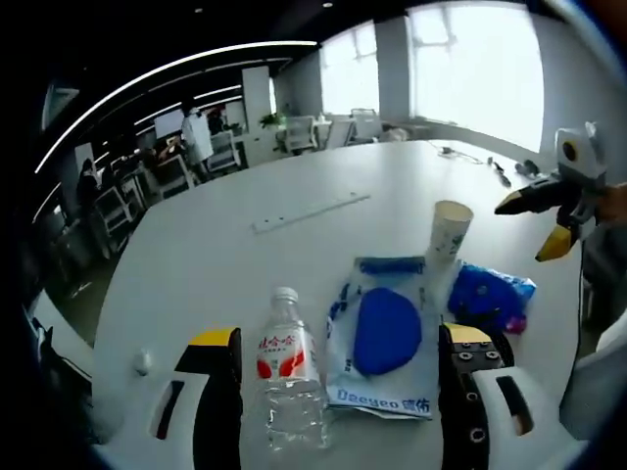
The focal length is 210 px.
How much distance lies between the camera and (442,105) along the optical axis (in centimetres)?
186.0

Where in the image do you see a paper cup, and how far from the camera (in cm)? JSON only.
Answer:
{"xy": [449, 230], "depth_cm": 26.9}

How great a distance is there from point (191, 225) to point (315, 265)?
391 mm

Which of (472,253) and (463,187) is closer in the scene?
(472,253)

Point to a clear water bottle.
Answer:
(289,377)

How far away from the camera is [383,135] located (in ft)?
6.700

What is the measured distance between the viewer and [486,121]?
4.903 feet

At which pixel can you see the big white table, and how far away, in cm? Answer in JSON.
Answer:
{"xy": [225, 264], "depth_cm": 33.0}

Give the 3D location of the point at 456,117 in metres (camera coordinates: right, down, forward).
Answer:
(1.431, -1.433, 1.800)

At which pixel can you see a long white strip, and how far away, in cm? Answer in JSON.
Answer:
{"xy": [309, 211], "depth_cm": 46.9}

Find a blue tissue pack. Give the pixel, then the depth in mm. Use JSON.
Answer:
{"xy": [490, 294], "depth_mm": 215}

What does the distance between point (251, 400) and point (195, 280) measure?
0.765 ft

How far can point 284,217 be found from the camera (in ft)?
1.476

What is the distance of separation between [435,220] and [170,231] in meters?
0.630

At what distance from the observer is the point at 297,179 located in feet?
2.148

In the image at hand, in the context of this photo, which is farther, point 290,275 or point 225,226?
point 225,226

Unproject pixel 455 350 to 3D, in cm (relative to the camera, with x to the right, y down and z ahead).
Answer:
(5.6, 5.0, 7.4)

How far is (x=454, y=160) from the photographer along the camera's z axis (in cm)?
86.1

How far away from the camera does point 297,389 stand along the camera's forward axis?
0.424 ft

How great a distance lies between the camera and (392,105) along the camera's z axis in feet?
7.906

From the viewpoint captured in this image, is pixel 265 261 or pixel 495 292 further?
pixel 265 261

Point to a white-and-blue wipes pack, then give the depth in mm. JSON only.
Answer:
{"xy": [385, 338], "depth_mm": 202}

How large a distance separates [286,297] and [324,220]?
0.234 m
